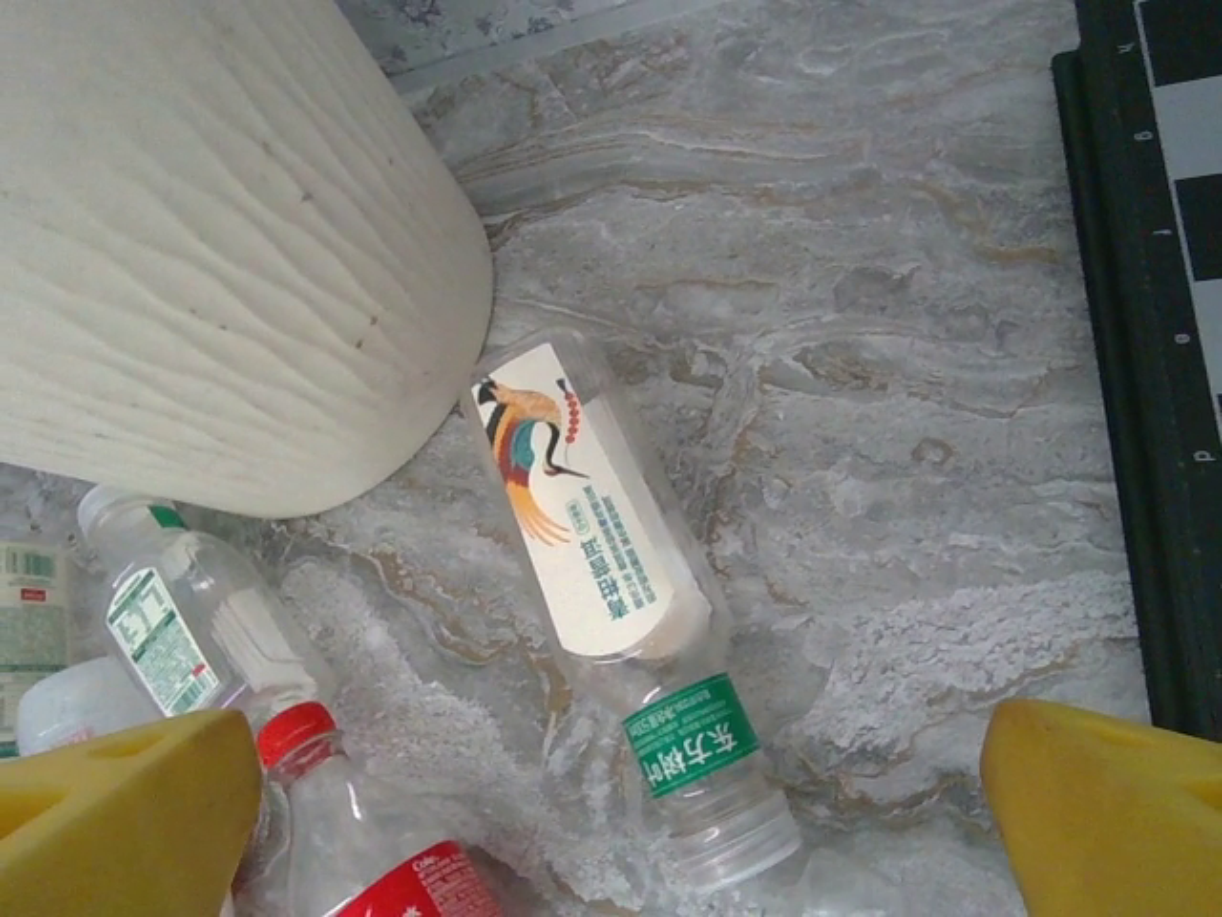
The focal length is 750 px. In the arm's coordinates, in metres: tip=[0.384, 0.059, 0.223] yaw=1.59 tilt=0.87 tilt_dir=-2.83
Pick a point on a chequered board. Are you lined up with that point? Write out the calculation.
Chequered board: at (1165, 287)
Where the gripper would land if lowered straight down: (801, 749)
Error right in the picture ≈ 0.138 m
Error up in the picture ≈ 0.138 m
Picture right, in the arm's axes = (cos(yaw), sin(yaw)) = (cos(1.59), sin(1.59)) = (-0.019, 1.000)
Picture up, in the arm's axes = (-sin(yaw), cos(yaw)) = (-1.000, -0.019)
Move = error right × picture right + error up × picture up = 0.138 × (-0.019, 1.000) + 0.138 × (-1.000, -0.019) = (-0.141, 0.135) m
New position = tip + move = (0.384, 0.059) + (-0.141, 0.135) = (0.243, 0.194) m
Distance to move = √((-0.141)² + 0.135²) = 0.195 m
Lined up (within 0.02 m)? 0.195 ≥ 0.02, so no
